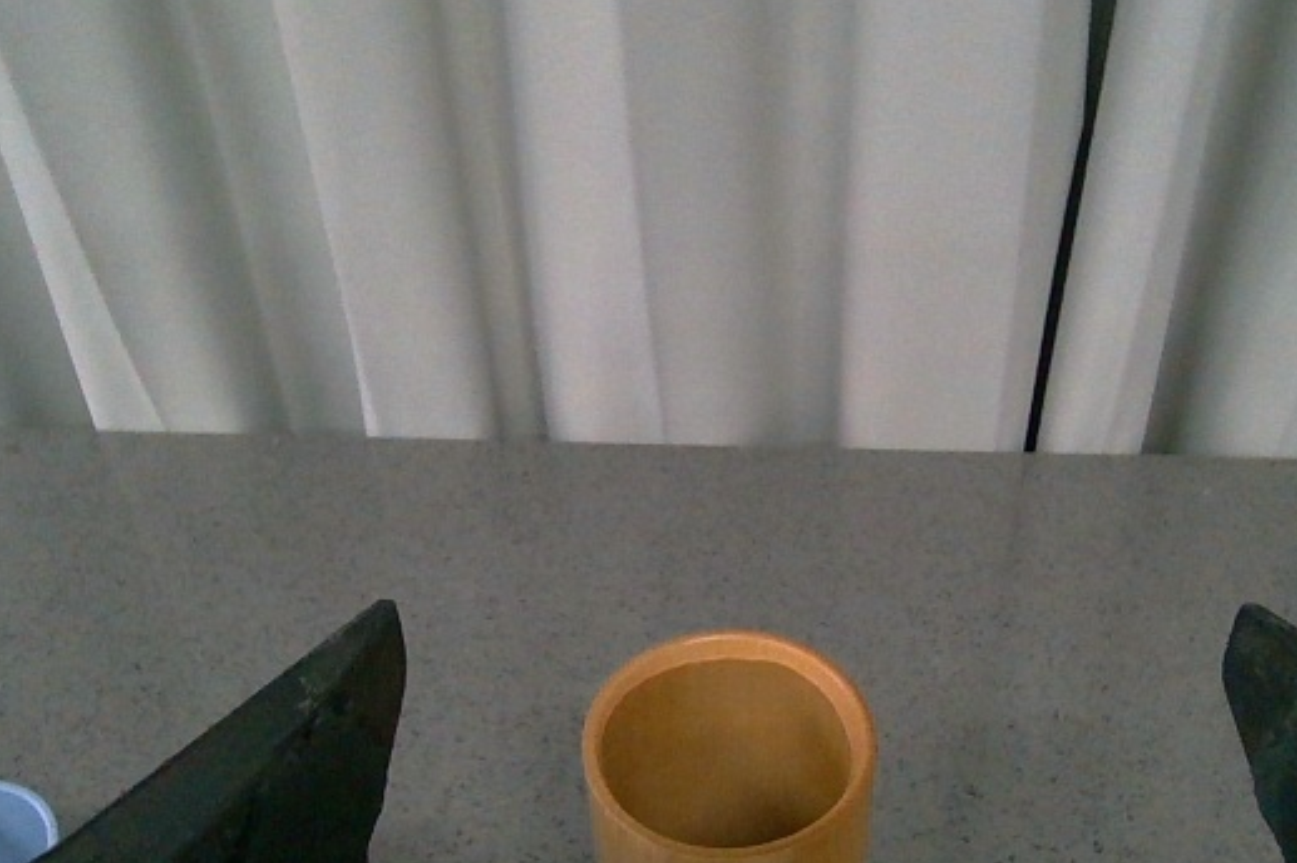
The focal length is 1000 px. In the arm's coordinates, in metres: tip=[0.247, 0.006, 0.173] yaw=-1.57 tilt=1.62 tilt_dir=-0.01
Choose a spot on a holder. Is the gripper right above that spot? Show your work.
Holder: at (731, 809)
Spot straight below the gripper: below the image
Offset right in the image ≈ -0.008 m
Offset up in the image ≈ 0.162 m
Image right, in the arm's axes = (cos(yaw), sin(yaw)) = (cos(-1.57), sin(-1.57)) = (0.001, -1.000)
Image up, in the arm's axes = (-sin(yaw), cos(yaw)) = (1.000, 0.001)
Move = offset right · image right + offset up · image up = -0.008 · (0.001, -1.000) + 0.162 · (1.000, 0.001) = (0.162, 0.008) m
New position = tip + move = (0.247, 0.006) + (0.162, 0.008) = (0.409, 0.014) m
Length of the move = √(0.162² + 0.008²) = 0.162 m
Lined up (within 0.02 m)? 0.162 ≥ 0.02, so no
